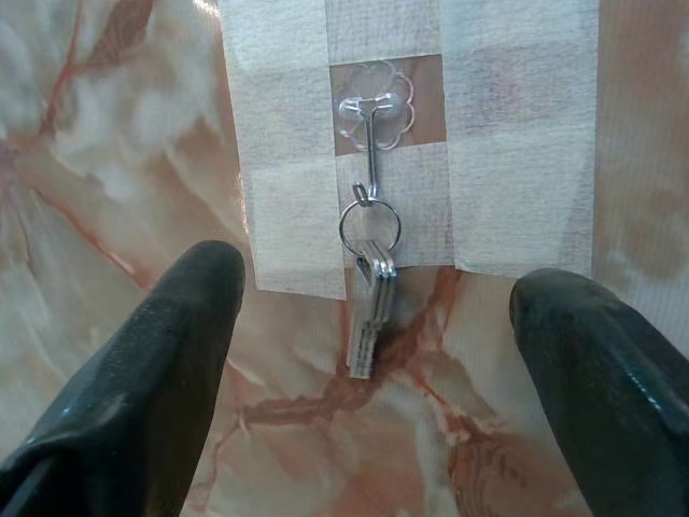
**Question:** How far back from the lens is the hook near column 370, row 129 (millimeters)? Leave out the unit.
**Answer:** 123

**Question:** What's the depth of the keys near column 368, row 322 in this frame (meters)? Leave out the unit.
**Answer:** 0.142

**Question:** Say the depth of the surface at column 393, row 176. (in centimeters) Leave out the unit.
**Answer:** 12.4

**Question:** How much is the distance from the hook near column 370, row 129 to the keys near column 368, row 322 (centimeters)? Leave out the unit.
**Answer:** 6.0

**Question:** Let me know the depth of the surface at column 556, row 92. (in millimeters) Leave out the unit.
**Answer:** 103

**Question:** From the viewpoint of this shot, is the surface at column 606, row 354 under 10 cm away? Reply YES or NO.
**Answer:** YES

